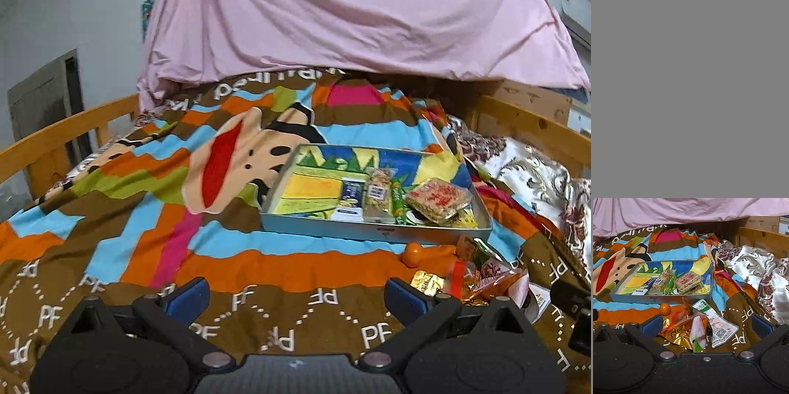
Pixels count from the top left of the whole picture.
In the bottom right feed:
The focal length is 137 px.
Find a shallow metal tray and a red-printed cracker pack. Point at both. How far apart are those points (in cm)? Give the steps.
Shallow metal tray: pixel (662, 298), depth ≈ 37.6 cm
Red-printed cracker pack: pixel (688, 281), depth ≈ 40.3 cm
Difference across the image ≈ 8.8 cm
Depth difference = 40.3 - 37.6 = 2.7 cm
Straight-line distance = sqrt(difference across the image^2 + depth difference^2) = sqrt(8.8^2 + 2.7^2) = 9.2 cm
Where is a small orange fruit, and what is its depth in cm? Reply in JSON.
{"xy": [665, 308], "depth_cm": 34.9}
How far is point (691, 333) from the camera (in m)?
0.229
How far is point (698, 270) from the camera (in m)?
0.558
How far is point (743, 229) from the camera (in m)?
0.702
